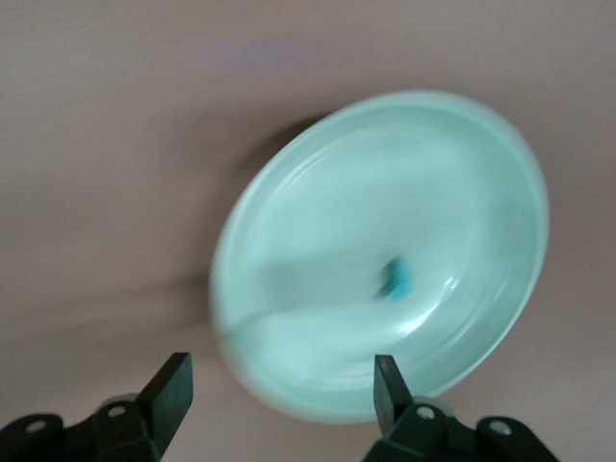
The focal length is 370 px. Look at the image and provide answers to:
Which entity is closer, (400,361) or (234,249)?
(234,249)

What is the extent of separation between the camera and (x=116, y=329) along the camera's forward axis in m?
0.209

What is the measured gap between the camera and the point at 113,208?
0.614 ft

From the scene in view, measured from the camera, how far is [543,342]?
30.1cm

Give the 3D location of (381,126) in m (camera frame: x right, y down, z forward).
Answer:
(0.037, -0.056, 0.195)

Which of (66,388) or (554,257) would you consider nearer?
(66,388)

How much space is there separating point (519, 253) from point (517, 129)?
7.9cm

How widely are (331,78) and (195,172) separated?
85 mm

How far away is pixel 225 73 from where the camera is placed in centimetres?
17.9

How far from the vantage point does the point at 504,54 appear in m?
0.210

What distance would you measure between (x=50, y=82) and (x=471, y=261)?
0.251 meters

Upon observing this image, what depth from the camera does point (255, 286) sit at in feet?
0.674

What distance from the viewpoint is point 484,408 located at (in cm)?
31.2

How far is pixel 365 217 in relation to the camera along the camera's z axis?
0.216 m

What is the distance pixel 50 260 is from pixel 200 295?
7.7cm

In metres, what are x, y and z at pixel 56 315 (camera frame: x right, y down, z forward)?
(-0.137, 0.044, 0.198)

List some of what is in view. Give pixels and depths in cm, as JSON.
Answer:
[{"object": "green plate", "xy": [318, 221], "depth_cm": 20.9}]

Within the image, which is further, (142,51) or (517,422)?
(142,51)
